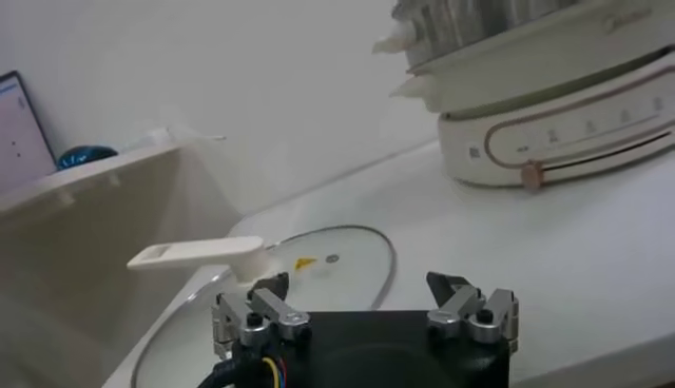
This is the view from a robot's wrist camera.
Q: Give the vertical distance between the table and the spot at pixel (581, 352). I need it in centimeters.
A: roughly 0.0 cm
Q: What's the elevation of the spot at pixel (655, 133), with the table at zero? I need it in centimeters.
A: roughly 3.1 cm
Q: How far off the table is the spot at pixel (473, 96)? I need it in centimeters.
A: roughly 11.2 cm
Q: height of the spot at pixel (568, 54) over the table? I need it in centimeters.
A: roughly 12.2 cm
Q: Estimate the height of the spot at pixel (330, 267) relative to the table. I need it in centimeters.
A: roughly 1.9 cm
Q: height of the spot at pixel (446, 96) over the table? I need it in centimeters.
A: roughly 11.9 cm
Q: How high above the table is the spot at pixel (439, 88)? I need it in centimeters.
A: roughly 12.9 cm
